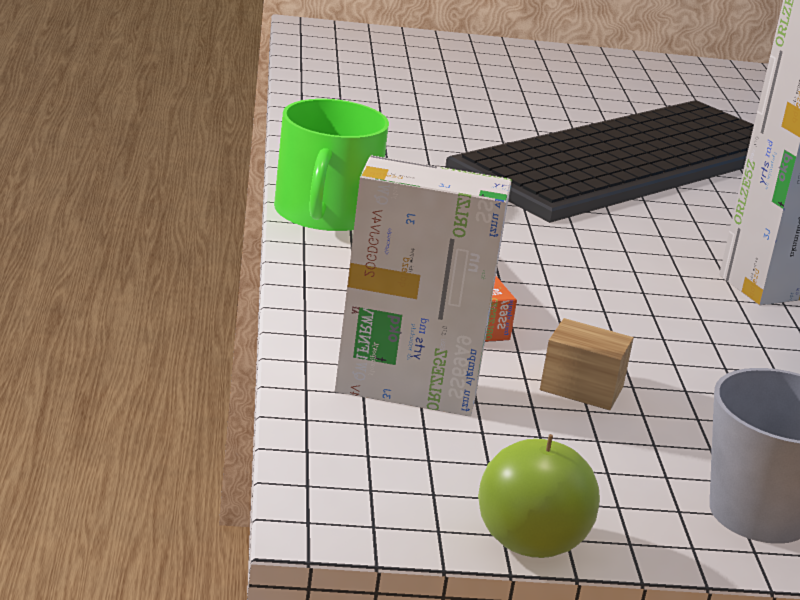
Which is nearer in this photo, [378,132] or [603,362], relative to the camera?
[603,362]

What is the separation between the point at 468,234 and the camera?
3.300 feet

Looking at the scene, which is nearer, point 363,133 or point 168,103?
point 363,133

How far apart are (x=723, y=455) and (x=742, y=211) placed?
364 millimetres

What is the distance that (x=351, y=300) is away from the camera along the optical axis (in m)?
1.04

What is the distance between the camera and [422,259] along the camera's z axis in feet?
3.34

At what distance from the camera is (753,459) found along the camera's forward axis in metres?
0.94

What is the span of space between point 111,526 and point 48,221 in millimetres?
935

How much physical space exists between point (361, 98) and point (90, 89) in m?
2.01

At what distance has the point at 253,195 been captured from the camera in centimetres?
189.9

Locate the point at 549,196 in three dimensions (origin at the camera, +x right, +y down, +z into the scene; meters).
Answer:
(0.127, -0.088, 1.376)

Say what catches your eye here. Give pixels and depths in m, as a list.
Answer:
- box [420, 284]: 1.026 m
- keyboard [614, 159]: 1.474 m

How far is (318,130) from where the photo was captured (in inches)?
52.97

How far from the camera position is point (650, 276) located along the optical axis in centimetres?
129.5

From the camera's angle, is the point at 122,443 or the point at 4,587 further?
the point at 122,443

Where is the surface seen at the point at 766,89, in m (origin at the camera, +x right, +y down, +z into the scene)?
(0.281, -0.161, 1.237)

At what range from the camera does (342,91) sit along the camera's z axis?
1.60m

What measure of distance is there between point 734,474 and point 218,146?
2426mm
